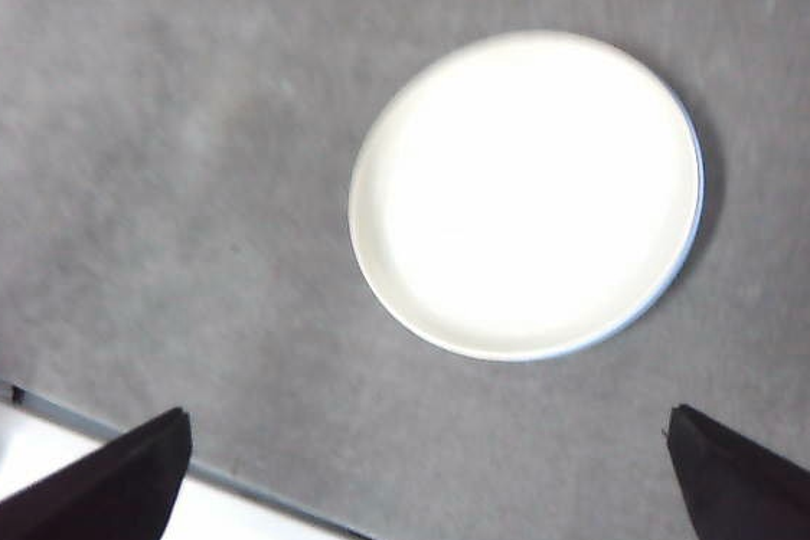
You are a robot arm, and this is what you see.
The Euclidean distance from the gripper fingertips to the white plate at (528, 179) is 30 cm.
